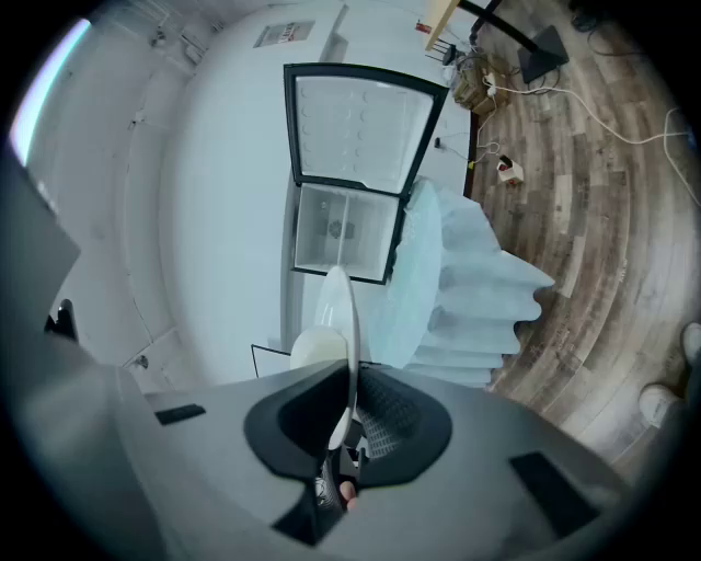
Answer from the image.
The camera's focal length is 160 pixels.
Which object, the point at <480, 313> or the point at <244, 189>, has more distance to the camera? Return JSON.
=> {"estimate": "point at <244, 189>"}
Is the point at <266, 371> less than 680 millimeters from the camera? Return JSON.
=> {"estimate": false}
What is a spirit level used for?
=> It is used to check whether a surface is perfectly horizontal or vertical.
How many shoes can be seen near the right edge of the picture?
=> Two shoes can be seen there.
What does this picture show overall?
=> A gripper holds a white dish in a room with an open fridge or freezer, a cloth-covered table and a wood-look floor.
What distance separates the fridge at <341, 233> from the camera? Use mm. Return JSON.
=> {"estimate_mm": 873}
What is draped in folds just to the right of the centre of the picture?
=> A pale blue tablecloth
